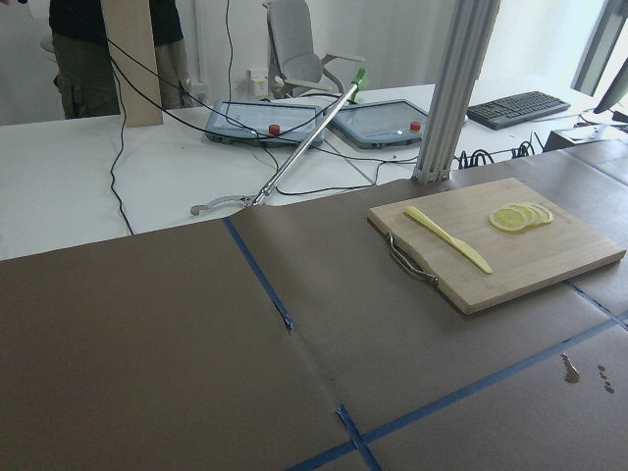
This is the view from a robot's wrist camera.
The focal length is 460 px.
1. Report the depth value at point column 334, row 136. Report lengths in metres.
1.223 m.
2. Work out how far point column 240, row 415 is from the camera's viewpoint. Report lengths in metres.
0.442 m.
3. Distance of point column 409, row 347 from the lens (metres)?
0.529 m.
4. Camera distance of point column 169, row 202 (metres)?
0.909 m.
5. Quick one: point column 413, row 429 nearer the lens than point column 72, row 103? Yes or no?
Yes.
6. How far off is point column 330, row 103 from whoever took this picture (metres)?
1.354 m.
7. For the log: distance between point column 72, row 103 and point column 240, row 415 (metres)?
1.325 m.
